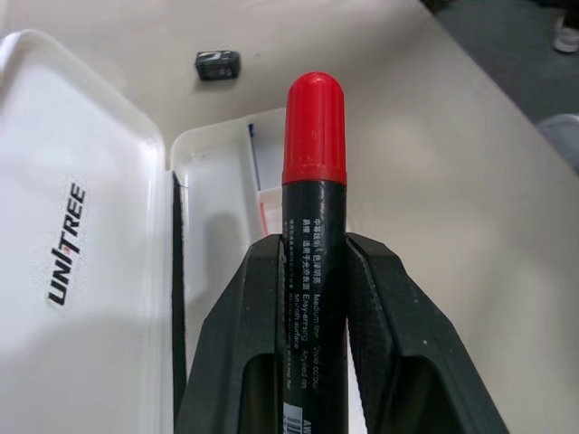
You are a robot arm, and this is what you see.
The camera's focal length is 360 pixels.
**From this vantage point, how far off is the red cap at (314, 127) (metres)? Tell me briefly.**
Around 0.097 m.

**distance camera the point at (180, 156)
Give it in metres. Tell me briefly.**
0.223 m, roughly.

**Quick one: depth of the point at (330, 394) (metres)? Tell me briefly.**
0.085 m.

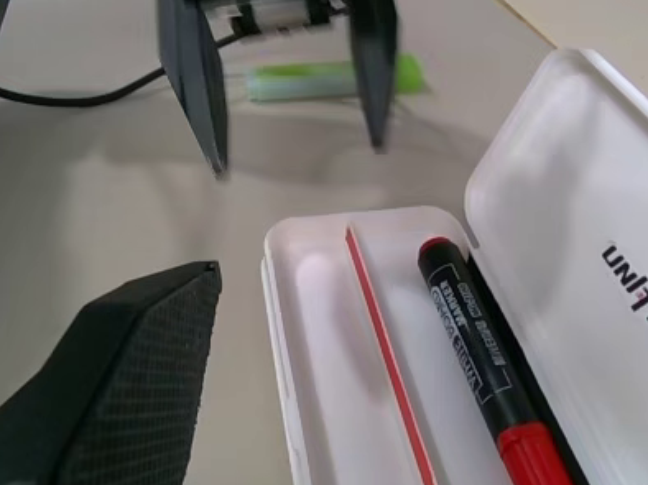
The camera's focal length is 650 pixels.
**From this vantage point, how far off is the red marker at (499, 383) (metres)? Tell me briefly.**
Around 0.216 m.

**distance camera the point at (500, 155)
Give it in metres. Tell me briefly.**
0.262 m, roughly.

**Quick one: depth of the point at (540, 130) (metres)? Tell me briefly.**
0.241 m.

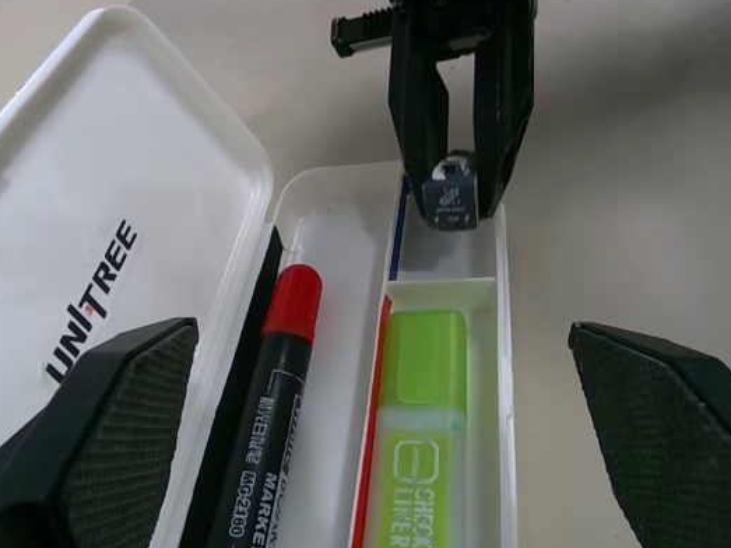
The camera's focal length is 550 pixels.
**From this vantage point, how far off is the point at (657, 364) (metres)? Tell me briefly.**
Around 0.076 m.

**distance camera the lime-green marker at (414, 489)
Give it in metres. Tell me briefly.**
0.144 m, roughly.

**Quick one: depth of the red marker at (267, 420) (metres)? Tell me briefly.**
0.156 m.

